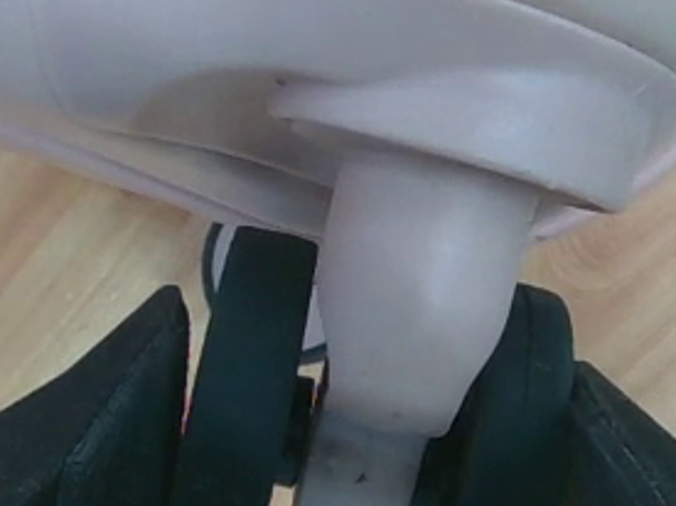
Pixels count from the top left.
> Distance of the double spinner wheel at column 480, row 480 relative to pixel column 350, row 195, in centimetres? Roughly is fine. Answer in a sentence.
The distance separating pixel column 350, row 195 and the double spinner wheel at column 480, row 480 is roughly 4cm.
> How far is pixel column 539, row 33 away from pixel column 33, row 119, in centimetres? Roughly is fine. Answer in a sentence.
The distance of pixel column 539, row 33 from pixel column 33, row 119 is about 6cm.
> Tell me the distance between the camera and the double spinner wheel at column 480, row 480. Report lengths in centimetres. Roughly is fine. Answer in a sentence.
The camera sees the double spinner wheel at column 480, row 480 at a depth of 13cm.
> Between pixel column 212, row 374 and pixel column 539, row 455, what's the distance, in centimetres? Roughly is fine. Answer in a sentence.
Between pixel column 212, row 374 and pixel column 539, row 455, the distance is 4cm.
